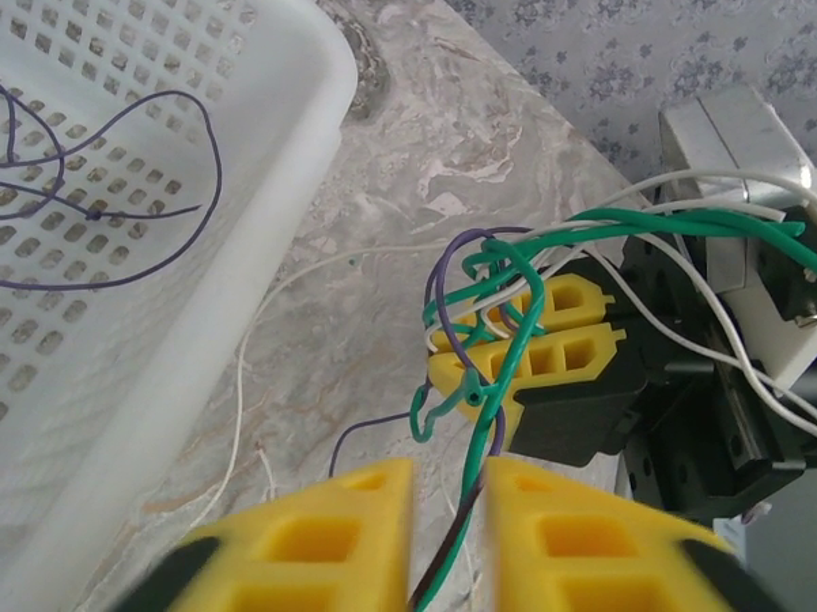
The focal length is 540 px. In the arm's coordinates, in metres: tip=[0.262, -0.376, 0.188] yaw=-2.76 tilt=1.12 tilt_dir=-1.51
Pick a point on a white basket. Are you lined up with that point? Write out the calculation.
White basket: pixel (86, 14)
Where the gripper would land, going straight down: (222, 566)
Offset right in the image ≈ -0.118 m
Offset up in the image ≈ 0.205 m
Image right, in the arm's axes = (cos(yaw), sin(yaw)) = (cos(-2.76), sin(-2.76)) = (-0.928, -0.372)
Image up, in the arm's axes = (-sin(yaw), cos(yaw)) = (0.372, -0.928)
Move = offset right · image right + offset up · image up = -0.118 · (-0.928, -0.372) + 0.205 · (0.372, -0.928) = (0.186, -0.146) m
Goal = tip + move = (0.262, -0.376) + (0.186, -0.146) = (0.448, -0.522) m
Distance to move = √(0.186² + (-0.146)²) = 0.236 m
Lined up (within 0.02 m)? 0.236 ≥ 0.02, so no
